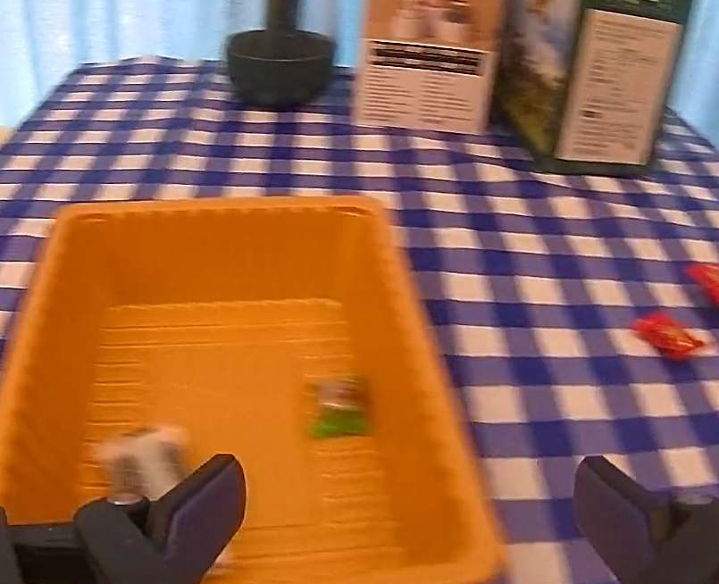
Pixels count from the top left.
[request] Is the ribbed orange plastic basket near x=430, y=383 at a shallower depth than the surface at x=493, y=556? Yes or no?
[reply] No.
[request] distance from the ribbed orange plastic basket near x=430, y=383 to the surface at x=493, y=556 (meters)? No need to be exact.
[reply] About 0.09 metres.
[request] Say which is nearer to the lens: the surface at x=350, y=321 or the surface at x=434, y=228.
[reply] The surface at x=350, y=321.
[request] For this image, determine the depth of the surface at x=468, y=221. [meters] No need to be exact.
[reply] About 0.54 metres.
[request] Who is nearer to the camera, the surface at x=622, y=225 or the surface at x=350, y=439?
[reply] The surface at x=350, y=439.
[request] What distance is the surface at x=700, y=164 from the camera at (meters)? No need to be exact.
[reply] About 0.67 metres.
[request] Between the surface at x=622, y=225 and the surface at x=468, y=221, what's the distance (meters)? No need to be exact.
[reply] About 0.14 metres.
[request] how far between the surface at x=434, y=228 and the surface at x=350, y=439
[meters] No need to be exact.
[reply] About 0.22 metres.
